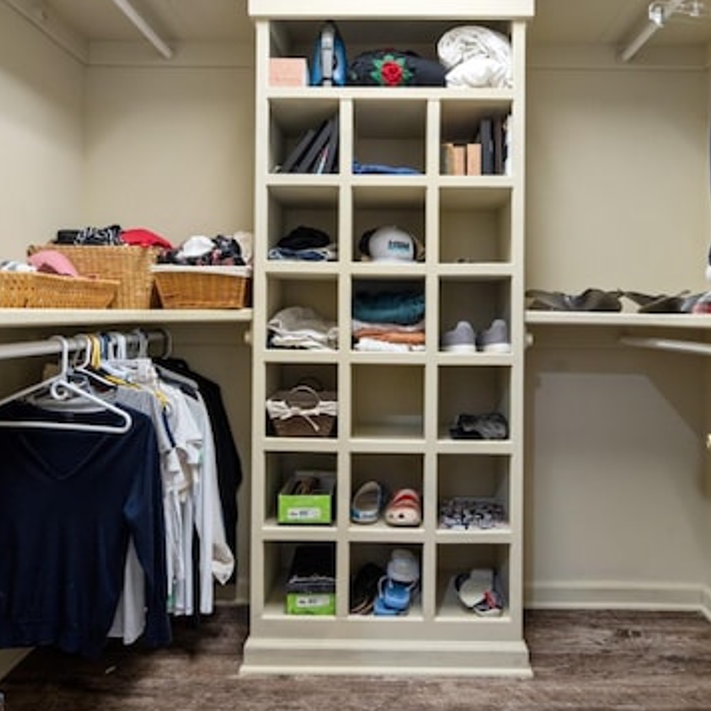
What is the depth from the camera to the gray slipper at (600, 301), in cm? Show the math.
Edges: (572, 299), (621, 301)
True size across the line of sight: about 15.6 cm
Size in pixels = sqrt((621 - 572)^2 + (301 - 299)^2) = 49 px
Focal length: about 580 px
Depth = focal length * true size / size in pixels = 580 * 15.6 / 49 = 184.7 cm
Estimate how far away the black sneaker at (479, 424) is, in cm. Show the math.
Edges: (449, 428), (509, 428)
True size across the line of sight: about 19.5 cm
Size in pixels = 509 - 449 = 60 px
Depth = focal length * true size / size in pixels = 580 * 19.5 / 60 = 188.5 cm
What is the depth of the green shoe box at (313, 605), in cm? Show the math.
Edges: (285, 604), (335, 604)
True size across the line of sight: about 15.7 cm
Size in pixels = 335 - 285 = 50 px
Depth = focal length * true size / size in pixels = 580 * 15.7 / 50 = 182.1 cm
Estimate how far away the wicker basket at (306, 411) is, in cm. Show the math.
Edges: (265, 412), (337, 412)
True size across the line of sight: about 22.8 cm
Size in pixels = 337 - 265 = 72 px
Depth = focal length * true size / size in pixels = 580 * 22.8 / 72 = 183.7 cm
